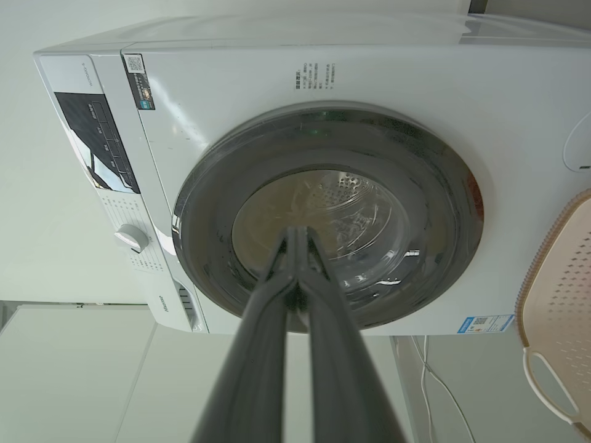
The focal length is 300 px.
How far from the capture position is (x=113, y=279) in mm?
1494

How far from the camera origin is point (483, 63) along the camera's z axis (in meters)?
0.35

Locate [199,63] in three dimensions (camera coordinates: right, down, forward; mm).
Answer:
(-113, -185, 352)

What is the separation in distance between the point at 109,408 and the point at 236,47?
1.42 meters

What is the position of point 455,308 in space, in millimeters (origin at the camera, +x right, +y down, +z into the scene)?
(345, 189, 659)

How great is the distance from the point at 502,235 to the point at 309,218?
1.109 ft

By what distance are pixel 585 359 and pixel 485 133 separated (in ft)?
1.29

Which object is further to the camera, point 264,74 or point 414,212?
point 414,212

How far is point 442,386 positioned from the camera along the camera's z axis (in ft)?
3.67

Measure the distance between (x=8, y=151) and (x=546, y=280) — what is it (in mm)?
1612

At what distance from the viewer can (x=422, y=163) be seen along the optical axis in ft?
1.30

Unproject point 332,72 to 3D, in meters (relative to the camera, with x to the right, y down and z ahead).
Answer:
(0.044, -0.177, 0.359)

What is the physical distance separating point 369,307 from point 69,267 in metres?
1.49

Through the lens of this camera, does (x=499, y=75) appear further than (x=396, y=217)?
No

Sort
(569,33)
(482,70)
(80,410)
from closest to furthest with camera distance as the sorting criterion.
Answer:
(482,70)
(569,33)
(80,410)

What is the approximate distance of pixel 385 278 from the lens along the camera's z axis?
0.60 metres

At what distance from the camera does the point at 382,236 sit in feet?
1.93

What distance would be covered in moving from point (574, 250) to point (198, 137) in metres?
0.57

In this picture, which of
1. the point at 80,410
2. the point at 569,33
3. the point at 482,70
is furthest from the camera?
the point at 80,410

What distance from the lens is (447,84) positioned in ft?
1.21

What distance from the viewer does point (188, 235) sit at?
1.558 feet

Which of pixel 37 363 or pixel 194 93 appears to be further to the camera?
pixel 37 363

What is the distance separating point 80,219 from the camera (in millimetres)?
1266
